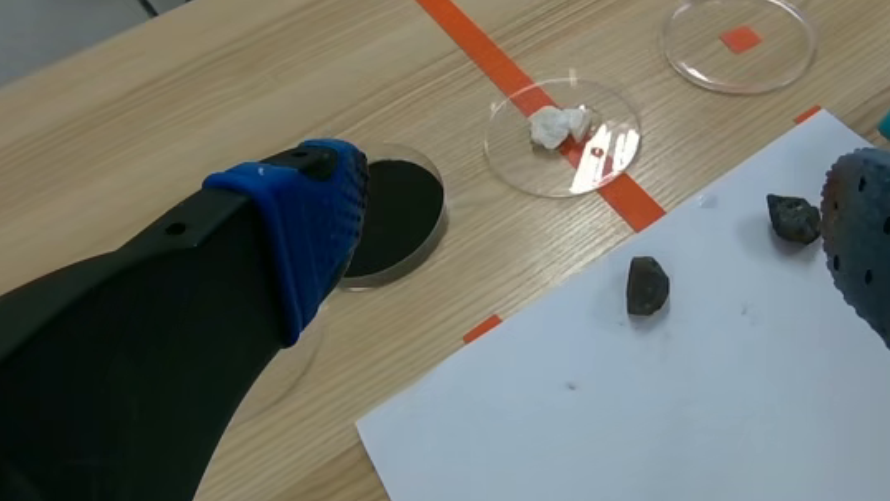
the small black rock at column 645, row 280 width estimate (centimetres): 2
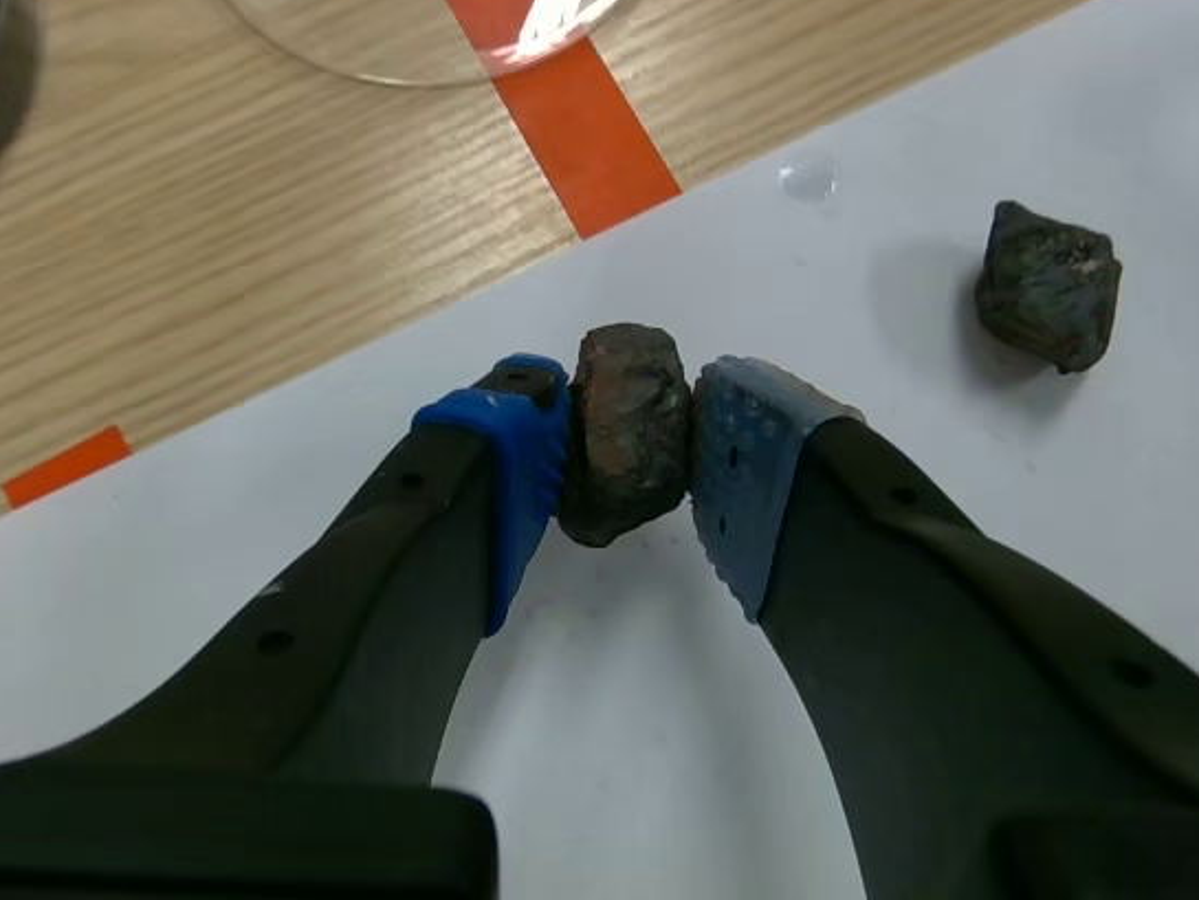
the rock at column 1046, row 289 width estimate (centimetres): 2
